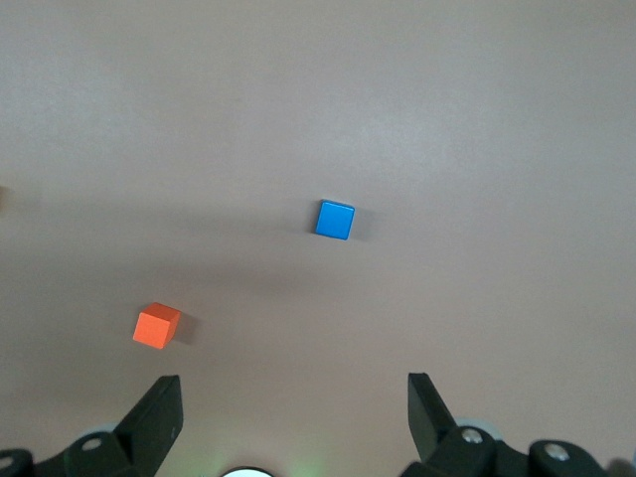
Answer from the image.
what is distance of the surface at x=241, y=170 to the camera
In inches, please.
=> 24.0 in.
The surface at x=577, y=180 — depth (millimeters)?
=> 602 mm.
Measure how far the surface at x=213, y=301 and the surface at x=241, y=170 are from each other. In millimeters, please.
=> 225 mm.
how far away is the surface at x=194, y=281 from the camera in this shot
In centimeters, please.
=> 64.4 cm.
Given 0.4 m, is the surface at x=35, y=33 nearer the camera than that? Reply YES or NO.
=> NO.
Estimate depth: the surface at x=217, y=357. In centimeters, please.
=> 66.7 cm.
